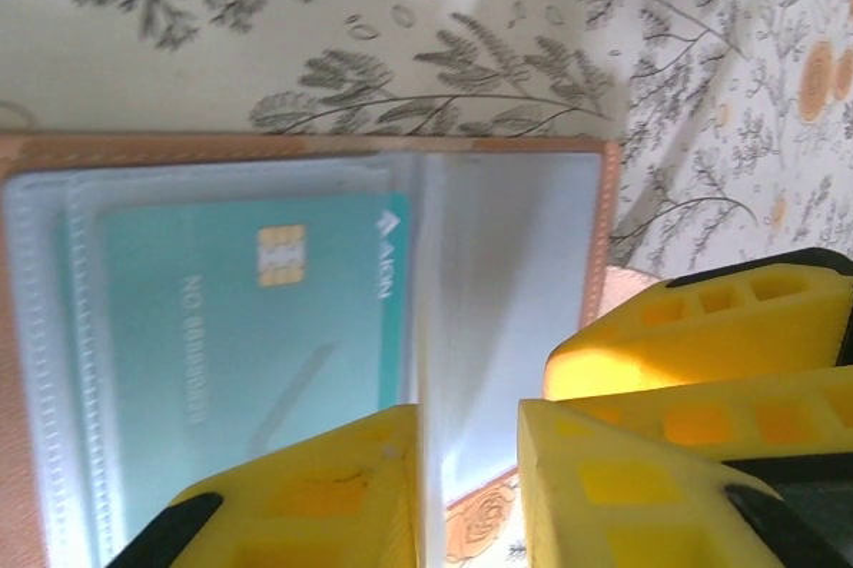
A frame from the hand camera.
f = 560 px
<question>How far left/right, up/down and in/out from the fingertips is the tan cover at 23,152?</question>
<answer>6.7 centimeters left, 4.6 centimeters up and 0.9 centimeters forward.</answer>
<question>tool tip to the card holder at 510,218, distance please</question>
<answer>Roughly 6.9 centimeters.</answer>
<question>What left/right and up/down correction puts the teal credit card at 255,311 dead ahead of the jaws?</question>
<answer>4.3 centimeters left and 0.8 centimeters up.</answer>
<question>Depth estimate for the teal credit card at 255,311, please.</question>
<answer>Roughly 11.0 centimeters.</answer>
